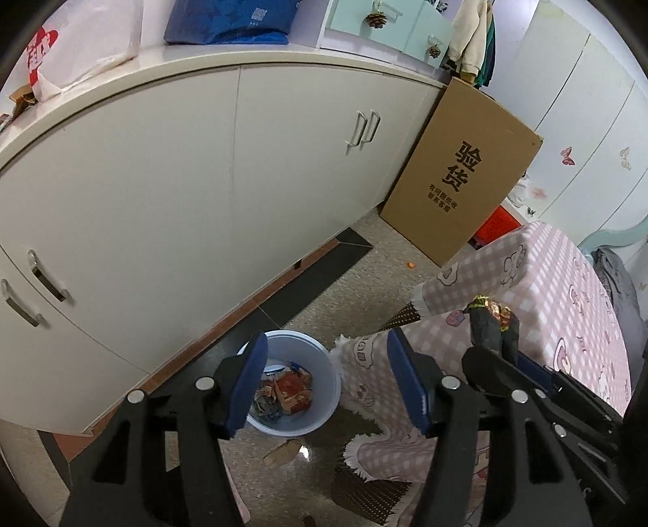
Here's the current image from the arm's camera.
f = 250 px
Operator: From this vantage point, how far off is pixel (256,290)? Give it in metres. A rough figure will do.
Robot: Around 0.80 m.
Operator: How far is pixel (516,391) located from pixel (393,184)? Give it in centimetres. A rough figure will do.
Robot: 125 cm or so.
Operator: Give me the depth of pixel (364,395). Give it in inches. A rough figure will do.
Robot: It's roughly 19 in from the lens.
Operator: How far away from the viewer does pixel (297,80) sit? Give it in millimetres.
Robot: That's 315 mm.
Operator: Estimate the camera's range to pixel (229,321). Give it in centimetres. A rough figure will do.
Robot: The depth is 78 cm.
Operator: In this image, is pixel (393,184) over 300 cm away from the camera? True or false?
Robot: False.
